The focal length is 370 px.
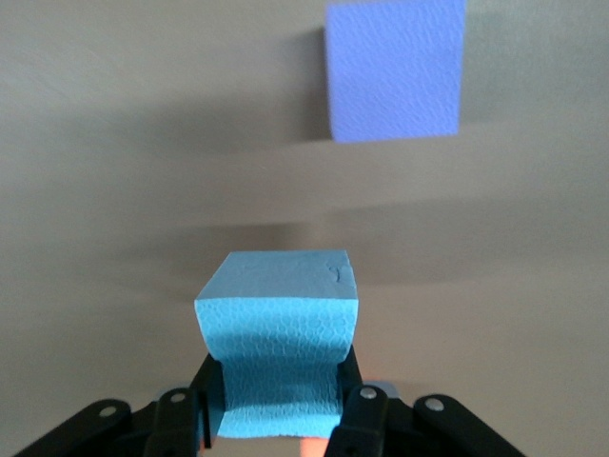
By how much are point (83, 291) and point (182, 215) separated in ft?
0.351

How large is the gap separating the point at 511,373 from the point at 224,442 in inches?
10.28

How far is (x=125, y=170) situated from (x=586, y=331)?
356 mm

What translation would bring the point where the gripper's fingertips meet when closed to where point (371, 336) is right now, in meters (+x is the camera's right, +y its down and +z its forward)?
(0.061, 0.024, 0.124)

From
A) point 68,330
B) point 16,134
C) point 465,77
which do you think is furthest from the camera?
point 68,330

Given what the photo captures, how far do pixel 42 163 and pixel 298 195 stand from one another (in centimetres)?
17.1

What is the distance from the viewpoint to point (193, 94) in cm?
22.1

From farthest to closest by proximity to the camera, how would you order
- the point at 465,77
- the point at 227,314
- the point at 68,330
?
the point at 68,330, the point at 465,77, the point at 227,314

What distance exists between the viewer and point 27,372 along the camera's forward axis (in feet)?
1.034

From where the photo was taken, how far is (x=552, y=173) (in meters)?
0.233

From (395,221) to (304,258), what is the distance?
9.2 centimetres

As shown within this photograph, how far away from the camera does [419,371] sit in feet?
0.985

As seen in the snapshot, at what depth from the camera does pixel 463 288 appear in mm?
268

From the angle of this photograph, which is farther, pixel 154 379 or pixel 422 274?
pixel 154 379

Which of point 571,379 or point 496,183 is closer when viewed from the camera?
point 496,183

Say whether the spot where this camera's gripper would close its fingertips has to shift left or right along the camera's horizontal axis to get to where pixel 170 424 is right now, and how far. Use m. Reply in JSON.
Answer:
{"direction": "left", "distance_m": 0.027}

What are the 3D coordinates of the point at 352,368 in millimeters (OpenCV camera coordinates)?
(17, 51, 136)

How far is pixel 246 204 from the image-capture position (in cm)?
24.8

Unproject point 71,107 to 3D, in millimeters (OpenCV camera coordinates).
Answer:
(-146, -76, 226)

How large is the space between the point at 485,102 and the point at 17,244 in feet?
1.091

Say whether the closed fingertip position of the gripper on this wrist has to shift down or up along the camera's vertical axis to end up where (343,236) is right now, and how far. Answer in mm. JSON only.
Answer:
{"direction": "up", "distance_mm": 55}

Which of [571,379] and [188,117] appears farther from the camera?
[571,379]

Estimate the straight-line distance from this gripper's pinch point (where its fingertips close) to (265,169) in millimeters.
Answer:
124

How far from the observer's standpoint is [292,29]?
0.673 ft

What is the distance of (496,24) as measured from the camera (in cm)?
20.1

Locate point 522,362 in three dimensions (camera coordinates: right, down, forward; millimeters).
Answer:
(173, 106, 293)

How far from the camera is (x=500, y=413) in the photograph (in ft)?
1.036
